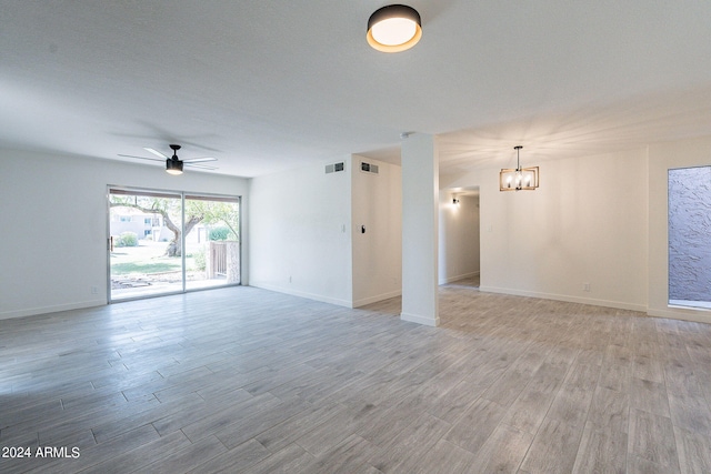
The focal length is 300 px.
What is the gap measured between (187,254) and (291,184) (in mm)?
2948

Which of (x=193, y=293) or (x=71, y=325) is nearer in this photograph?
(x=71, y=325)

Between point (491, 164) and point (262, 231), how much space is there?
18.0 feet

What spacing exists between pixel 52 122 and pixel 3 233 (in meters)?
2.71

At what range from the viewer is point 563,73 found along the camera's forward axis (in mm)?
2514

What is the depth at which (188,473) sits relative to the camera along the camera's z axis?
172 cm

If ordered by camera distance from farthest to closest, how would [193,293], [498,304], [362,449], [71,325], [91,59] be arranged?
[193,293], [498,304], [71,325], [91,59], [362,449]

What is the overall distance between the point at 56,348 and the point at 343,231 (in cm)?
418

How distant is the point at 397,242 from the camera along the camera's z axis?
6301 mm

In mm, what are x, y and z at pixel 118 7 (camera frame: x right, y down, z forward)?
(-1382, -1340, 1749)

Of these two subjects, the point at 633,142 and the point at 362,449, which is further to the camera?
the point at 633,142

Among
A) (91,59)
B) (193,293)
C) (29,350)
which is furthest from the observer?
(193,293)

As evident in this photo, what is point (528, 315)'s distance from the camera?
486 cm

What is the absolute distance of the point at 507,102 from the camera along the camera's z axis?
10.2 ft

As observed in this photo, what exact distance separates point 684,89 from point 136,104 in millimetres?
5383

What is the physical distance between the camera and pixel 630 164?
200 inches

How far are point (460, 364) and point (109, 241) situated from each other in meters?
6.59

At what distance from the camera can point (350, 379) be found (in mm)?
2820

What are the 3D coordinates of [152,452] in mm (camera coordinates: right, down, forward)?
(-1280, 1361, 1896)

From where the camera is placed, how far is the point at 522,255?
6.29 m

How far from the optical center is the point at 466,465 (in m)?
1.77

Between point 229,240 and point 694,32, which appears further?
point 229,240

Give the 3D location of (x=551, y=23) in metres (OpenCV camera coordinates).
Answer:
(1.24, -1.35, 1.90)
